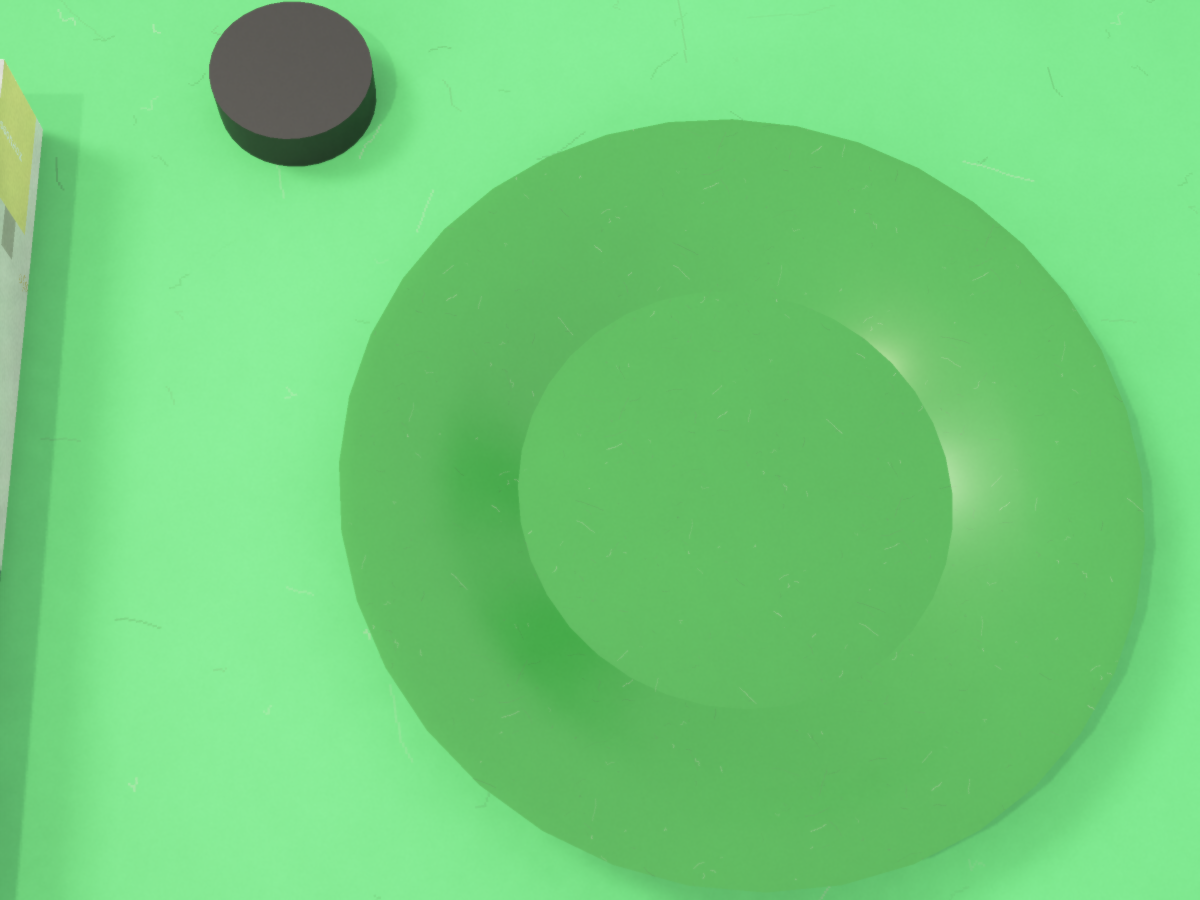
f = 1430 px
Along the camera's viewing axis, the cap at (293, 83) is 32.8 cm out.
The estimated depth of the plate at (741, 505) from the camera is 31.0 cm.
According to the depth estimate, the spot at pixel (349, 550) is 28.7 cm from the camera.
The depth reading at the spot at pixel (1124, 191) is 34.8 cm.
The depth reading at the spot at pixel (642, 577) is 30.3 cm.
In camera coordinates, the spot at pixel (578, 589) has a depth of 30.1 cm.
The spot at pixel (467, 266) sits 31.2 cm from the camera.
